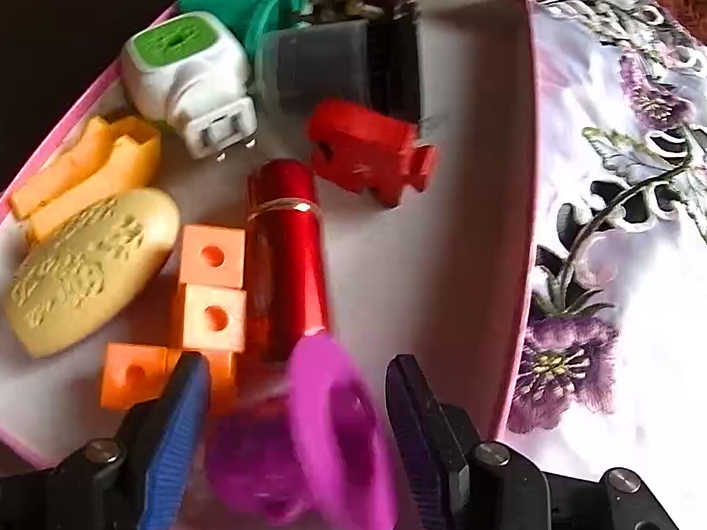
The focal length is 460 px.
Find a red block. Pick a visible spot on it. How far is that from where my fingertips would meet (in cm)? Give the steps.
Where the fingertips would meet: at (302, 370), depth ≈ 12.9 cm
Red block: at (365, 151), depth ≈ 15.8 cm
Forward = object depth − fingertip depth = 15.8 − 12.9 = 2.9 cm
Right of the fingertips ≈ 2.2 cm
Down from the fingertips ≈ -6.9 cm
Distance = √(forward² + right² + down²) = √(2.9² + 2.2² + (-6.9)²) = 7.8 cm
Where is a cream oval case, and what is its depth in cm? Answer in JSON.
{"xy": [93, 270], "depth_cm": 13.8}
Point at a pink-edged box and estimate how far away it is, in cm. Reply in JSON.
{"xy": [522, 140], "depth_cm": 17.1}
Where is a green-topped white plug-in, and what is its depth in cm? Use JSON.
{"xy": [186, 61], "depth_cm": 16.9}
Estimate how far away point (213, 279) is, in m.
0.14
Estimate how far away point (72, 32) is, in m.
0.27
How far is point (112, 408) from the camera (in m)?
0.13
